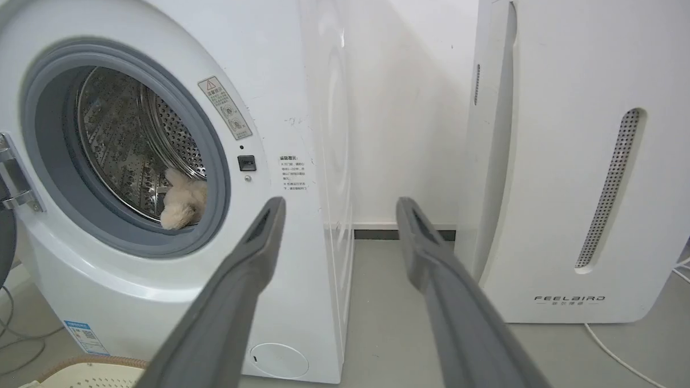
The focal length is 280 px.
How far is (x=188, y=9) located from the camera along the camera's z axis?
281mm

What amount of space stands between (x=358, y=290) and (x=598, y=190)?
58.6cm

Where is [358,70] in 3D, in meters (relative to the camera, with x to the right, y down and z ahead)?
(0.036, -0.336, 0.756)

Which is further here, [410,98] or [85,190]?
[410,98]

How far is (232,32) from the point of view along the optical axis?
28.8cm

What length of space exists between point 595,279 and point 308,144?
64.0cm

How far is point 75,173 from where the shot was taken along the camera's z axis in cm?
46.9

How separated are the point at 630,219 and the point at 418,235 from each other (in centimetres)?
62.7

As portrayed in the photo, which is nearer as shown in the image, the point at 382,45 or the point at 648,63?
the point at 648,63

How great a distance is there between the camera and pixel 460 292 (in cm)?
7.5

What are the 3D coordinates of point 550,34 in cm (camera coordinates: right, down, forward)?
(28.9, -22.5, 39.0)

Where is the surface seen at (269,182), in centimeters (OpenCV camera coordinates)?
(-10.3, -1.6, 38.0)

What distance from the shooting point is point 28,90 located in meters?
0.359

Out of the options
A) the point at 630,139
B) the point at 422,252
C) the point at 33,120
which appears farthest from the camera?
the point at 630,139

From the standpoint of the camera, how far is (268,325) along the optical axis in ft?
1.595

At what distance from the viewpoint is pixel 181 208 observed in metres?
0.523

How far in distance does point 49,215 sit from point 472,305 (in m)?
0.674

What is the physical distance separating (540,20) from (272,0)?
366mm

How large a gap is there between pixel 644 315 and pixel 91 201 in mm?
1158

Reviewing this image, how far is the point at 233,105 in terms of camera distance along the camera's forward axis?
34.0 cm

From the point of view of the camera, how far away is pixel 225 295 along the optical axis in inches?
2.79

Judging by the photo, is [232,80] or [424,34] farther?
[424,34]

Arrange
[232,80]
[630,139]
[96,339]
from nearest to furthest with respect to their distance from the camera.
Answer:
[232,80] < [630,139] < [96,339]
